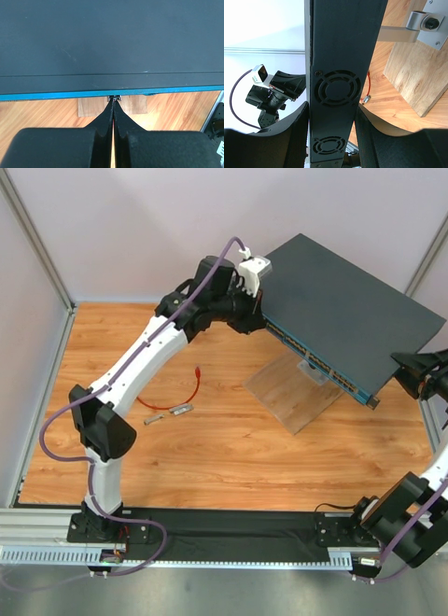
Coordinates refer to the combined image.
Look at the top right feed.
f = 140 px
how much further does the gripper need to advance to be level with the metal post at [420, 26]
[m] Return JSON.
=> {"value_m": 0.20}
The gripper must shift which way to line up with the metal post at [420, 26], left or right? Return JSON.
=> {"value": "right"}
